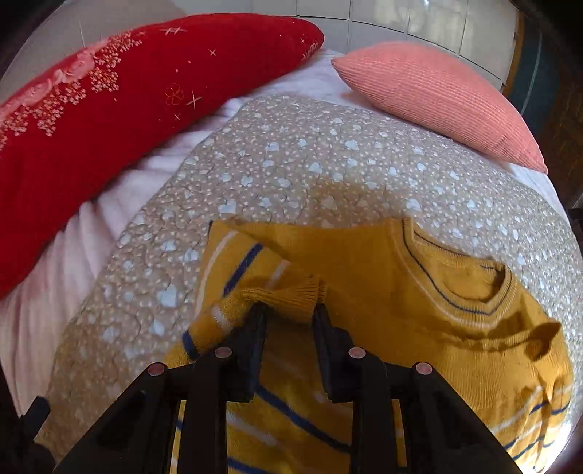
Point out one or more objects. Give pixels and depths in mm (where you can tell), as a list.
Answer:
- yellow striped sweater [419,291]: 137 mm
- beige dotted quilt [291,164]: 228 mm
- red pillow [109,109]
- pink cushion [437,94]: 225 mm

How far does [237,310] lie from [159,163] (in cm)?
23.9

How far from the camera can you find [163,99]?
19.1 cm

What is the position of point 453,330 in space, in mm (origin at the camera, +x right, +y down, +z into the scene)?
(118, 57, 121)

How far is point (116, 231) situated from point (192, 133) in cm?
18.7

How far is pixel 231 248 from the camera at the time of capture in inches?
5.82

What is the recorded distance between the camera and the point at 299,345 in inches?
4.77

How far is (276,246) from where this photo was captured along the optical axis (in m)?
0.160

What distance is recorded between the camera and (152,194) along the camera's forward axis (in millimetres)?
210

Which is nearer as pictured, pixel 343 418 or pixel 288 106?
pixel 343 418

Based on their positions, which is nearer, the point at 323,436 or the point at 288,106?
the point at 323,436

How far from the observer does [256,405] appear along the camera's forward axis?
0.103 metres

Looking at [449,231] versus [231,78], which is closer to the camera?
[449,231]

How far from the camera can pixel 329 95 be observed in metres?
0.393

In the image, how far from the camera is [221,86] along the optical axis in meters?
0.254

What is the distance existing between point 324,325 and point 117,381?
158 mm

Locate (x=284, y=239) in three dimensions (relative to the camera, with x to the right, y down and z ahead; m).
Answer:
(-0.003, -0.009, 0.164)

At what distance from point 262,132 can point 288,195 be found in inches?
4.61
